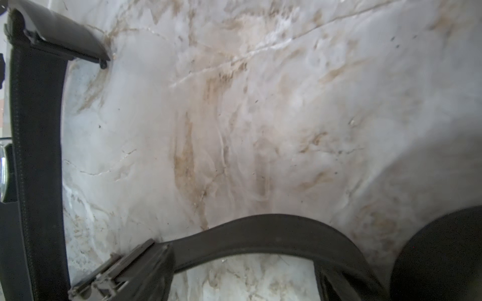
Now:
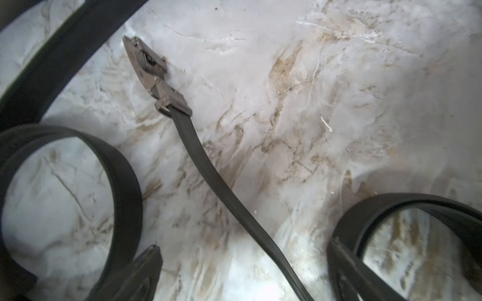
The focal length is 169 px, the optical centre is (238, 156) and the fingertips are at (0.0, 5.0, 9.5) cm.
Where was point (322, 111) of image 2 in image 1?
[256, 212]
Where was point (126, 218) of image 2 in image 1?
out of view
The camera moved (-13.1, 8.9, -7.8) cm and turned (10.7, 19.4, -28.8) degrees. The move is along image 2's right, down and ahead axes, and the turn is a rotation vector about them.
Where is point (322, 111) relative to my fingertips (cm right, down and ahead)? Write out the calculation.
Match in image 1: (256, 212)
Lens distortion: small
Without the rotation = (256, 212) rotated by (-10.7, -19.4, 28.8) degrees = (157, 240)
Shift in x = 157 − 322 = -165 px
Pixels from centre = 157 − 238 = -81 px
Depth = (focal length × move right − pixels from centre × move ahead) / shift = (169 × (-13.1) − (-81) × (-7.8)) / (-165) = (-2213.9 − 631.8) / (-165) = -2845.7 / (-165) = 17.2 cm
Right of the camera ≈ 8.6 cm
Down from the camera ≈ -4.3 cm
Offset = (right, down, depth) − fingertips = (8.6, -4.3, 17.2) − (0.0, 5.0, 9.5) = (8.6, -9.3, 7.7) cm
Between the fingers? no
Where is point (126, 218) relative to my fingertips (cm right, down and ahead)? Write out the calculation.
Match in image 1: out of view, so can't triangulate
Depth ≈ 14.4 cm
Right of the camera ≈ -9.5 cm
Down from the camera ≈ 4.9 cm
Offset = (right, down, depth) − fingertips = (-9.5, 4.9, 14.4) − (0.0, 5.0, 9.5) = (-9.5, -0.1, 4.9) cm
Between the fingers? no
